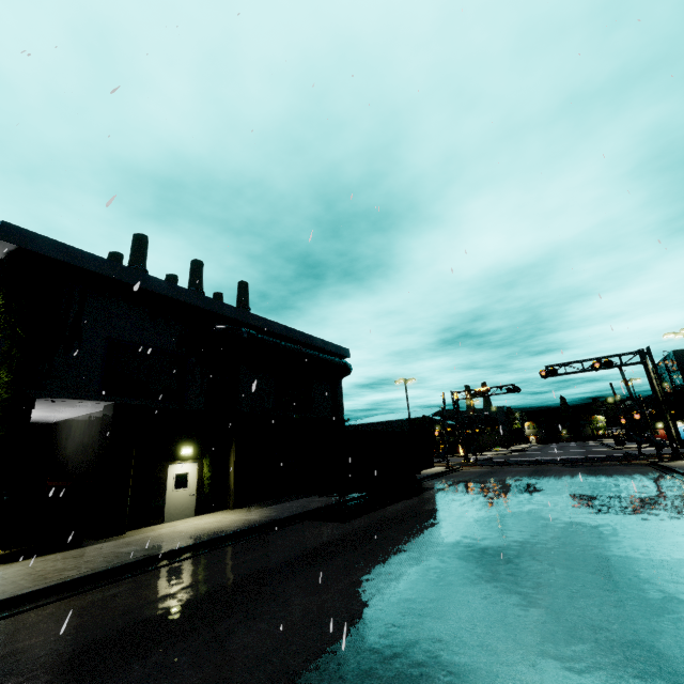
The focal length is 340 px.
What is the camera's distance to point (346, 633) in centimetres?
546

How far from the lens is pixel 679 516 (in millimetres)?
11047

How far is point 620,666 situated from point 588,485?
18055mm

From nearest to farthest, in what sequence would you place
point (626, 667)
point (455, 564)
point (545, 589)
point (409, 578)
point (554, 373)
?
1. point (626, 667)
2. point (545, 589)
3. point (409, 578)
4. point (455, 564)
5. point (554, 373)

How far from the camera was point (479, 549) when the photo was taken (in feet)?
30.0

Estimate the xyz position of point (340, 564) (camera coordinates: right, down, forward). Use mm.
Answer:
(-41, 5686, 8727)

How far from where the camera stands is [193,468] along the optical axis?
1650 centimetres

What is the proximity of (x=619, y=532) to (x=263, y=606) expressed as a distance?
32.7 ft

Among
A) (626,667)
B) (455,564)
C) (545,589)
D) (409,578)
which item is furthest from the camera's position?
(455,564)

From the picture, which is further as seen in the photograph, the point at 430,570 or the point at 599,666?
the point at 430,570

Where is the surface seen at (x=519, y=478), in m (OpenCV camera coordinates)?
(12.66, 9.69, 24.33)

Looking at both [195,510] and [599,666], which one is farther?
[195,510]

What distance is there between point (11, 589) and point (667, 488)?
24.4 metres

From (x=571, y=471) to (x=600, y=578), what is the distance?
23468mm

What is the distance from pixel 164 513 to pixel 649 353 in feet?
120

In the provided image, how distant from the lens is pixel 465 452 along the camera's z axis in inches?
1706

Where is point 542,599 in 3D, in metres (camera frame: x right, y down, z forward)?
(3.60, 4.62, 6.14)

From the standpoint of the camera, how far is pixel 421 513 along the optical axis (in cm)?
1445

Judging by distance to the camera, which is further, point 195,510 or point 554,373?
point 554,373

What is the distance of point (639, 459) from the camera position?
93.5 ft

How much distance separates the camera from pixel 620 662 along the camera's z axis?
4.33 meters

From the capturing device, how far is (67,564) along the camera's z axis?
31.1 ft

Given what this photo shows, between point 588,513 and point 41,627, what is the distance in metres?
15.7
